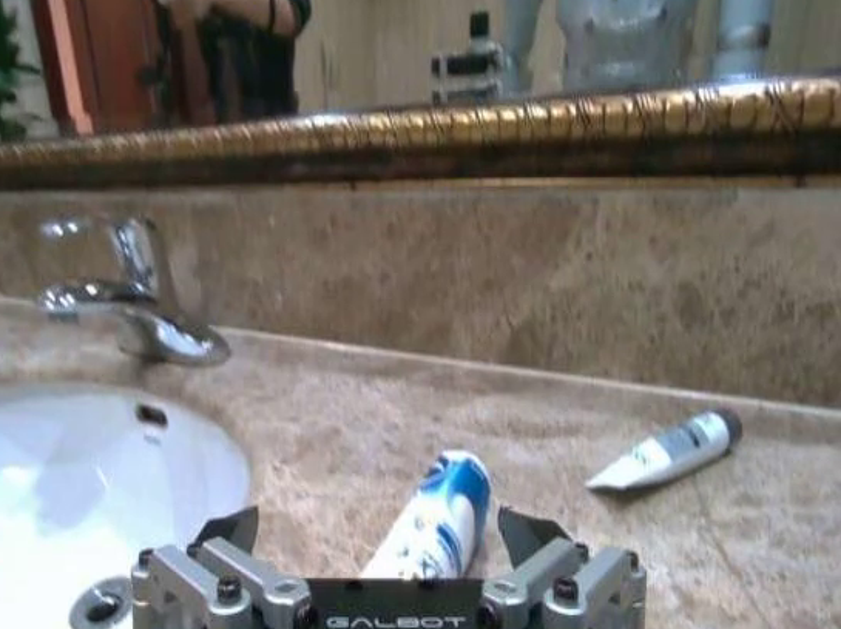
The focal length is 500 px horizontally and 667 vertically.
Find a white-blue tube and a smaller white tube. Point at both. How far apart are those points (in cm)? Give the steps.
White-blue tube: at (439, 512), depth ≈ 25.3 cm
Smaller white tube: at (665, 450), depth ≈ 31.8 cm
Offset in the image plane ≈ 15.6 cm
Depth offset = 31.8 − 25.3 = 6.5 cm
Distance = √(offset in the image plane² + depth offset²) = √(15.6² + 6.5²) = 16.9 cm
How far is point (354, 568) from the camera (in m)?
0.28
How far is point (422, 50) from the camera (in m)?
2.63
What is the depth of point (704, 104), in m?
0.35
